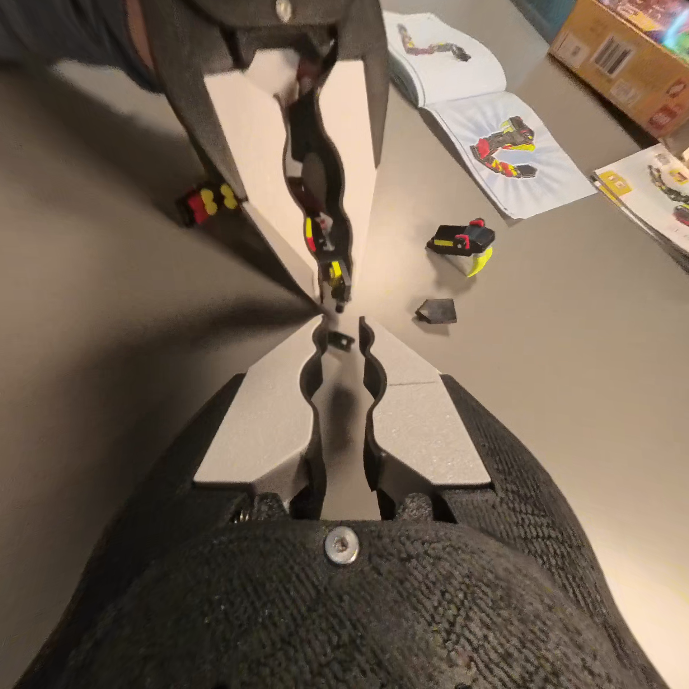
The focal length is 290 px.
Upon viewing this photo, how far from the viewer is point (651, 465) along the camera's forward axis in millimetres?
163

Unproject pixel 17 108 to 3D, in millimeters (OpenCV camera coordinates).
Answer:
(-215, -155, 190)

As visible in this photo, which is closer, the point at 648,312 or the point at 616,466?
the point at 616,466

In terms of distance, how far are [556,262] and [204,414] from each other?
24.5 centimetres

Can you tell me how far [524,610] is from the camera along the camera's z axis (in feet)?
0.14

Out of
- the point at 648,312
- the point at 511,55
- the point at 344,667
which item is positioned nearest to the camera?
the point at 344,667

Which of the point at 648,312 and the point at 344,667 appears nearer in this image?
the point at 344,667

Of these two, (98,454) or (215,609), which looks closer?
(215,609)

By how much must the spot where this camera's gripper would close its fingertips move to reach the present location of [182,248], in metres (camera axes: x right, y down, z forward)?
(-0.096, -0.044, 0.018)

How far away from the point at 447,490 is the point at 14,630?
0.546ft

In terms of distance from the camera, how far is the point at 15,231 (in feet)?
0.53

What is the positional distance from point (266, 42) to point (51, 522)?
0.21 m

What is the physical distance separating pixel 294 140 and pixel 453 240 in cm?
10.7

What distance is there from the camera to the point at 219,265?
0.17 meters

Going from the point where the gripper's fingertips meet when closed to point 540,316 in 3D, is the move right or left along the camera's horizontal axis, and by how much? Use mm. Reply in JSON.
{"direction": "right", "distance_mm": 129}

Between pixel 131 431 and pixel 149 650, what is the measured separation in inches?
4.69

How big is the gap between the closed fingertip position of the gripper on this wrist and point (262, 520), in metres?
0.11

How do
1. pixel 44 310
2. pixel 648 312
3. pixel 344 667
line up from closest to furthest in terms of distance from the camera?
pixel 344 667 → pixel 44 310 → pixel 648 312

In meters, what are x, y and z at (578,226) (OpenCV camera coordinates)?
(0.183, -0.092, 0.226)

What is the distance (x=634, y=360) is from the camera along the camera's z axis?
0.615 ft

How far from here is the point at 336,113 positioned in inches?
4.91

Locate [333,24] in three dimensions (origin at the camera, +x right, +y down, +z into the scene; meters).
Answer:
(-0.004, -0.124, 0.112)

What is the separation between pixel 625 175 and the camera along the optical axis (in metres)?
0.25

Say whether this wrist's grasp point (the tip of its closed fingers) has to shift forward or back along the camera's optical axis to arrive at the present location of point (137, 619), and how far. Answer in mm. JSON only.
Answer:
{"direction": "back", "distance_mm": 111}

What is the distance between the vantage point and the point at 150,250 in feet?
0.55

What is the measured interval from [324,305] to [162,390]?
95 mm

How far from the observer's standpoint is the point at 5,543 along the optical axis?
11.4 cm
